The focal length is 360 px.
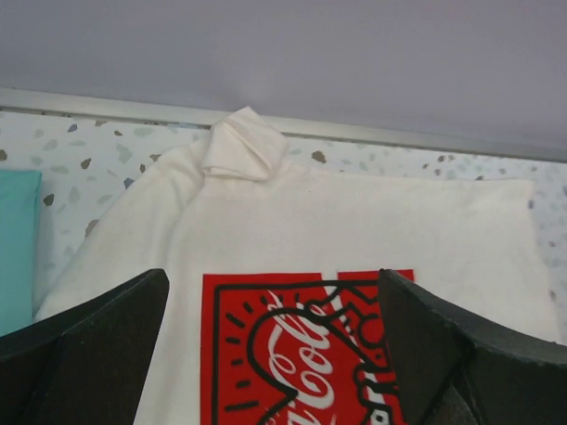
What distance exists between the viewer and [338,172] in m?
0.45

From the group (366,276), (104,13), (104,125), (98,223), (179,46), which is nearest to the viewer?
(104,13)

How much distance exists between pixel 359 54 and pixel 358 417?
0.37 metres

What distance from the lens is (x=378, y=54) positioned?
0.34m

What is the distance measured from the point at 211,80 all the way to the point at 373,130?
0.22m

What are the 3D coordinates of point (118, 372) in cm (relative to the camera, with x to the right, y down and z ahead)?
(-4.8, 4.6, 10.5)

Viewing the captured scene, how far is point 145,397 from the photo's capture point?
0.33 meters

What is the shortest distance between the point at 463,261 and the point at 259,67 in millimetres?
350

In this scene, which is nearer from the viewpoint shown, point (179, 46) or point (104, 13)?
point (104, 13)

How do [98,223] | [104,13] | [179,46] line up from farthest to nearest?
[98,223] → [179,46] → [104,13]

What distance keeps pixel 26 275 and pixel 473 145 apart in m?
0.57

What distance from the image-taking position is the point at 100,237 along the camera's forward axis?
351mm

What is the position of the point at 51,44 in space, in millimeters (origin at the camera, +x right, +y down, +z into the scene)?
(-198, -144, 311)

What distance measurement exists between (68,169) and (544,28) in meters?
0.47

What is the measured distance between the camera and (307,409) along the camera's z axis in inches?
14.25

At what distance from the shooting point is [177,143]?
0.40 metres

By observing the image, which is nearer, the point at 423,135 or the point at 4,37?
the point at 4,37

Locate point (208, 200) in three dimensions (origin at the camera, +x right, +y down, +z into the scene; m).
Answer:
(-0.081, -0.012, 0.392)

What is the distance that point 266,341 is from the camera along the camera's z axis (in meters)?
0.37

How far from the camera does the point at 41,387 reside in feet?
0.24

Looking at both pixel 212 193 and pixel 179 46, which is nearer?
pixel 179 46

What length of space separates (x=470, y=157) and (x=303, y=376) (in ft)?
1.26

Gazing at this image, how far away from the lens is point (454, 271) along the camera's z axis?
1.506 ft
